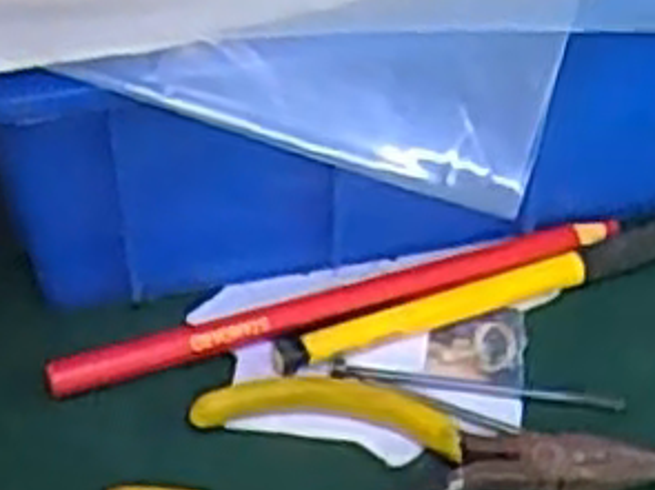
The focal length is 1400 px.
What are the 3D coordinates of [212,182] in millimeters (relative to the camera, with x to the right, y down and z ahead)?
(-31, -17, 382)

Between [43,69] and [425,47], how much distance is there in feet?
0.28

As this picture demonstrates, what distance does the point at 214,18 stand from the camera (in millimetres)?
321

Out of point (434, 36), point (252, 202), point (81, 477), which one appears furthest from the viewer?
point (252, 202)

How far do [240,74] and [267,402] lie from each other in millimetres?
88

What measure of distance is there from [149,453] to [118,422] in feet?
0.04

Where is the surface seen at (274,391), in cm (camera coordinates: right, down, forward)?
(-1.3, 3.7, 35.5)

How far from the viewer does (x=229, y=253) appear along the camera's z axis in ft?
1.27

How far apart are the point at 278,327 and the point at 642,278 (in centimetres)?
10.4

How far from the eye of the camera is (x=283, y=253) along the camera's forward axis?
1.289 ft

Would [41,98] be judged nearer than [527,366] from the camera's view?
Yes

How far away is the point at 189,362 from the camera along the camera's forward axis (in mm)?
367

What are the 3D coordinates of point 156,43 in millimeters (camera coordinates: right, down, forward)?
(-38, -45, 314)

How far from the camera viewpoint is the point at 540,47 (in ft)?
1.04

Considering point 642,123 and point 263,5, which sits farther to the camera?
point 642,123

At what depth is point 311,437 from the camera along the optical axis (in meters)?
0.35

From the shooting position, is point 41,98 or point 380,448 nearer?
point 41,98

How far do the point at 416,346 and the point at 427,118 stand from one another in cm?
7.8

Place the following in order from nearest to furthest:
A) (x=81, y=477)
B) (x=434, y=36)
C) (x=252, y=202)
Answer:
(x=434, y=36) → (x=81, y=477) → (x=252, y=202)

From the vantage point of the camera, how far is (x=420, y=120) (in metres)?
0.32

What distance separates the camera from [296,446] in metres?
0.35

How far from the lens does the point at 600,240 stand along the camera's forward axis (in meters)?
0.39
